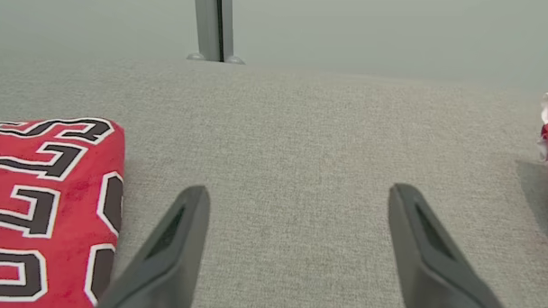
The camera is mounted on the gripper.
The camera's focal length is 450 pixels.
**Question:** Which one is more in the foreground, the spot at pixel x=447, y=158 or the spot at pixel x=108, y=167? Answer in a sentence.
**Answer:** The spot at pixel x=108, y=167 is the nearer one.

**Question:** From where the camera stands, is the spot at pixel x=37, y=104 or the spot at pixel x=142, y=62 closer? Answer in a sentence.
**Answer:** The spot at pixel x=37, y=104 is in front.

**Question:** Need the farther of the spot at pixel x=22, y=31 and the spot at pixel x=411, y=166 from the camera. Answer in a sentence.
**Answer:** That's the spot at pixel x=22, y=31.

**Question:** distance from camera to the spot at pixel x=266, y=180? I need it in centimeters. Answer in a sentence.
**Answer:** It's about 29.1 cm away.

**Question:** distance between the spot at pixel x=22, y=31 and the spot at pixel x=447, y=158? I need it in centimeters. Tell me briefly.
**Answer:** Roughly 82.4 cm in a straight line.

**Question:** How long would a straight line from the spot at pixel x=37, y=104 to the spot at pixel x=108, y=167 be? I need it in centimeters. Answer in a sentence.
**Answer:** It's about 16.1 cm.

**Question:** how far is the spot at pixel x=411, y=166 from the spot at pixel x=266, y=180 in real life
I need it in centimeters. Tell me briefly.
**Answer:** Approximately 10.6 cm.

